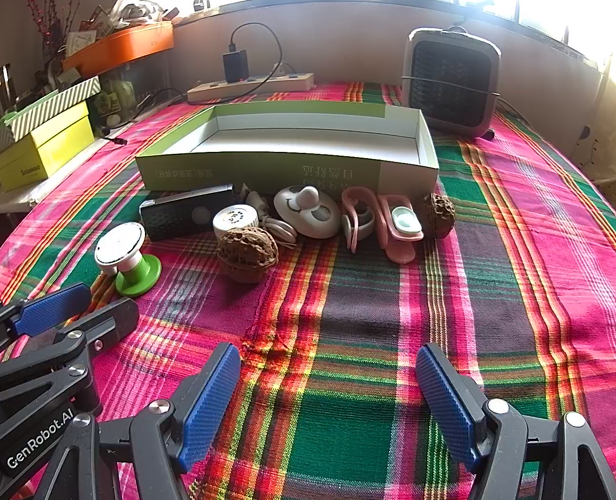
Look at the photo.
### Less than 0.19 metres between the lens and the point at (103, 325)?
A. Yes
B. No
A.

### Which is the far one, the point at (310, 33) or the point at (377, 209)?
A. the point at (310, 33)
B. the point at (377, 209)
A.

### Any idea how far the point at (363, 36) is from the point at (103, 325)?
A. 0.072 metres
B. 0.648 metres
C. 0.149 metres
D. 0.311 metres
B.

